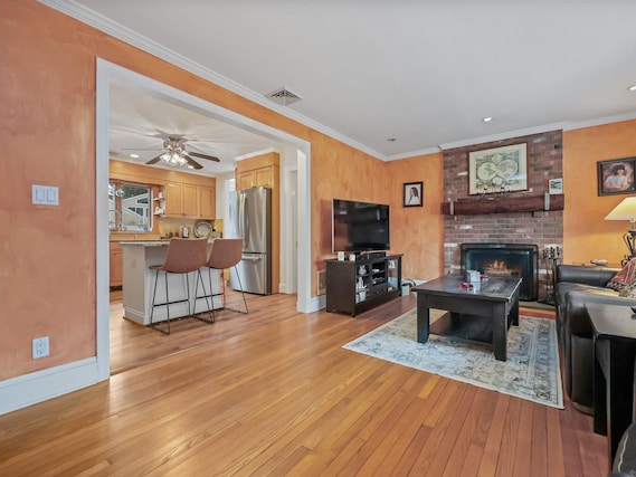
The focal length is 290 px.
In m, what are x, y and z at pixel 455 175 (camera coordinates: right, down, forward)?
(2.27, -1.03, 4.71)

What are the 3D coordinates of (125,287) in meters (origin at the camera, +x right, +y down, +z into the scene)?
(-2.28, 0.59, 3.62)

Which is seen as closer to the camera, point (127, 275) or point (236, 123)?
point (236, 123)

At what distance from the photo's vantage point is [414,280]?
519 cm

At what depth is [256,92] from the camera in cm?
301

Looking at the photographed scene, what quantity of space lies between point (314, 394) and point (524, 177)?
4232 mm

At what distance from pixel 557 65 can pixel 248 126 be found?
2.89m

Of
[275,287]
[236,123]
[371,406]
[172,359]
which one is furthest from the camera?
[275,287]

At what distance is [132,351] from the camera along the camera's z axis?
257cm

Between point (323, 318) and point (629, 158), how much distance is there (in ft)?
14.0

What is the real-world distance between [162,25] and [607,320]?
3134 mm

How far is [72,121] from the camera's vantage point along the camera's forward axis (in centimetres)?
196

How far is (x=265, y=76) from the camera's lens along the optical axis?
8.95 feet

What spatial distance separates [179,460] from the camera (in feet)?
4.34

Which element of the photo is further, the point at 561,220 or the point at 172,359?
the point at 561,220

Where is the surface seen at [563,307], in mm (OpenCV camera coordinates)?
(1784, 501, 2043)

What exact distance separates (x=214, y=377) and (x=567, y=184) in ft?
15.8

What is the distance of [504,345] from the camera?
2164mm

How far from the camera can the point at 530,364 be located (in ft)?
6.93

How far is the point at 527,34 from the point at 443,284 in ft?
6.83

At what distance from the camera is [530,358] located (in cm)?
222

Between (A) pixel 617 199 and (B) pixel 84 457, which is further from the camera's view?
(A) pixel 617 199

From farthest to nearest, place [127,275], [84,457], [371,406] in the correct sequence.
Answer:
1. [127,275]
2. [371,406]
3. [84,457]
